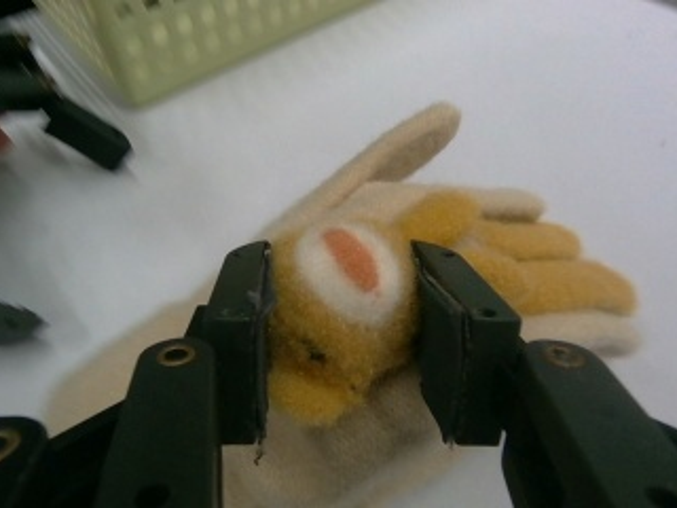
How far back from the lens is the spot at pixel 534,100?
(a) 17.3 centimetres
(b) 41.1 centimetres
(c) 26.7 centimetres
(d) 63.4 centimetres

(c)

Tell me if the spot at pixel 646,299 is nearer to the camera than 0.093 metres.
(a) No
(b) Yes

(a)

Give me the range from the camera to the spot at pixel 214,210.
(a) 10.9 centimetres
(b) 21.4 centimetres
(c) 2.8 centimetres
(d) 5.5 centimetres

(b)

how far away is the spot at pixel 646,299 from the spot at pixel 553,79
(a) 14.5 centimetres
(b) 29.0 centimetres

(a)

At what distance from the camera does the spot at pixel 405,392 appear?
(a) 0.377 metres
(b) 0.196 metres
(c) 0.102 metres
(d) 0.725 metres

(c)

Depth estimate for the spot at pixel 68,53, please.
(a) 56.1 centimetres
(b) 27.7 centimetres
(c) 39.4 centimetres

(b)

